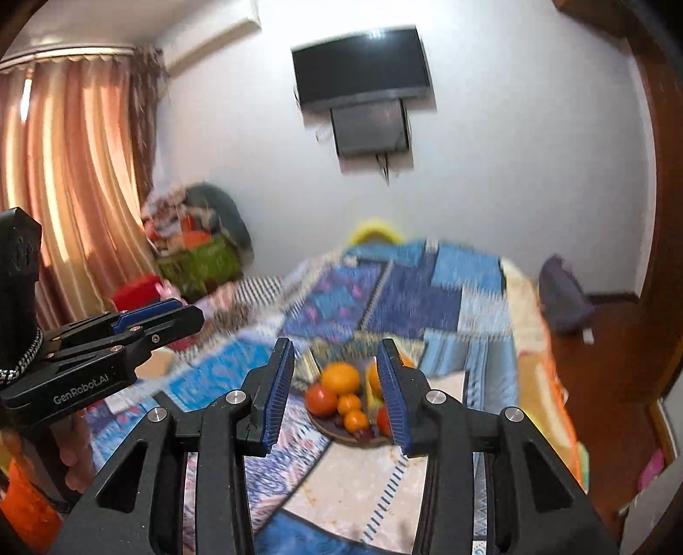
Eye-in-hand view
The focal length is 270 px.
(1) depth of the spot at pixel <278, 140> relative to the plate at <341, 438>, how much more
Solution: Estimated 115.3 centimetres.
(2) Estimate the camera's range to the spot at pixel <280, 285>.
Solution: It's 109.8 centimetres away.
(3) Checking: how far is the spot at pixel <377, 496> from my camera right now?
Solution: About 23.5 centimetres.
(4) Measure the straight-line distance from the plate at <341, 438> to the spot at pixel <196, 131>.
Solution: That's roughly 211.0 centimetres.
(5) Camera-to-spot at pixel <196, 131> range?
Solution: Around 157.3 centimetres.
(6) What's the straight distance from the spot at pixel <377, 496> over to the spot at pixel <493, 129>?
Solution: Somewhere around 159.3 centimetres.
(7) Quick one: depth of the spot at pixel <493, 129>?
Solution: Roughly 112.2 centimetres.
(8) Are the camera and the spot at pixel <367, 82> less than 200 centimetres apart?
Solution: yes
